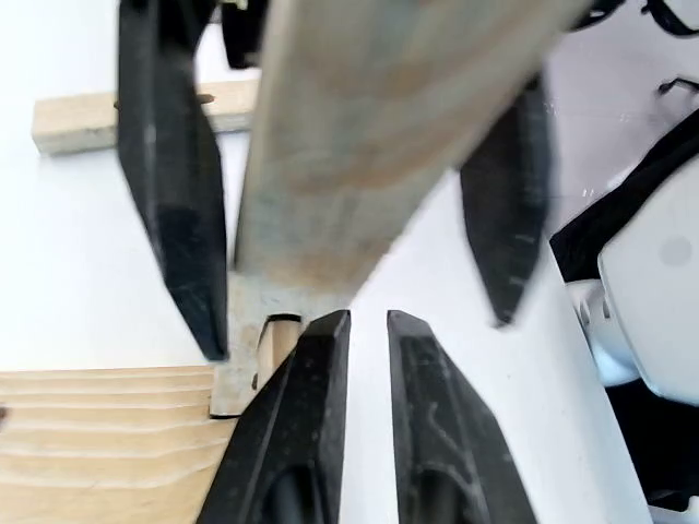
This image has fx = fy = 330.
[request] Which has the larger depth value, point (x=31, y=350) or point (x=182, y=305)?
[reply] Point (x=31, y=350)
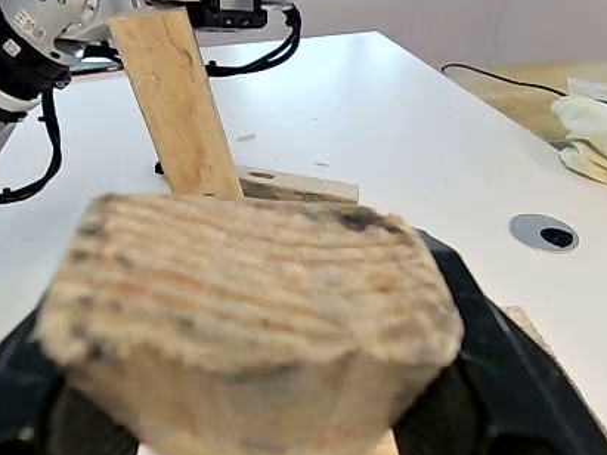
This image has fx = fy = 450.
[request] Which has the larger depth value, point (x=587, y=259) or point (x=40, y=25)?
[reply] Point (x=587, y=259)
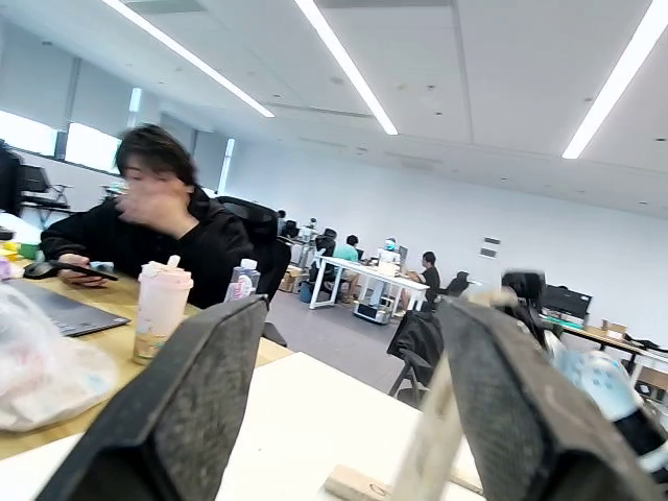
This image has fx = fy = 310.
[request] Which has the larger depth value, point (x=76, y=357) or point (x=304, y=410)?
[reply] Point (x=304, y=410)
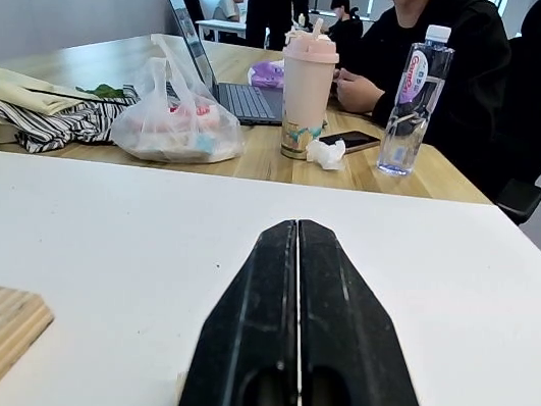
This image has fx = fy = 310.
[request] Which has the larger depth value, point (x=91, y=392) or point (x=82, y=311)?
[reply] Point (x=82, y=311)
